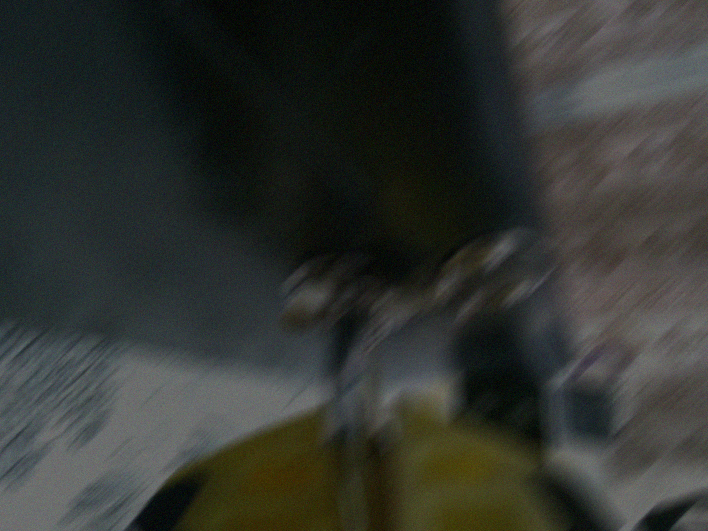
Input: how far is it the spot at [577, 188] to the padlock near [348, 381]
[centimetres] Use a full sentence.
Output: The segment joining the spot at [577, 188] and the padlock near [348, 381] has a length of 74.4 centimeters.
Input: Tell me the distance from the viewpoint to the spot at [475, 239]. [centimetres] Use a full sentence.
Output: The camera depth at the spot at [475, 239] is 6.5 centimeters.
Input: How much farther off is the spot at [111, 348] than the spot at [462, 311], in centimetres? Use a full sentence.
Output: The front-to-back separation from the spot at [462, 311] back to the spot at [111, 348] is 3.4 centimeters.
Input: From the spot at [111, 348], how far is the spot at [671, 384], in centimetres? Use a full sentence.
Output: Measured point to point, the spot at [111, 348] and the spot at [671, 384] are 70.4 centimeters apart.
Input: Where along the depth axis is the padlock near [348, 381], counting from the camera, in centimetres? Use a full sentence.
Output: The range from the camera to the padlock near [348, 381] is 6.1 centimeters.
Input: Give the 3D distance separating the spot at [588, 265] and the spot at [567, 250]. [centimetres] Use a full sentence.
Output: The vector from the spot at [588, 265] to the spot at [567, 250] has a length of 3.9 centimeters.
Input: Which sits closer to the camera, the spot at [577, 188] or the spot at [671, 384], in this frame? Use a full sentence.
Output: Of the spot at [577, 188] and the spot at [671, 384], the one in front from the camera's view is the spot at [671, 384].
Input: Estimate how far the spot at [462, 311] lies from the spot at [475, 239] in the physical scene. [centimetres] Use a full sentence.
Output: The estimated distance from the spot at [462, 311] to the spot at [475, 239] is 1.8 centimeters.
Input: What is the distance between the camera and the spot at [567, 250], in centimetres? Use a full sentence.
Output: The distance from the camera to the spot at [567, 250] comes out to 68.5 centimeters.
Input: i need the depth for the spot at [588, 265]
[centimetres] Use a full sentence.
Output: Along the camera's viewing axis, the spot at [588, 265] is 66.6 centimeters out.
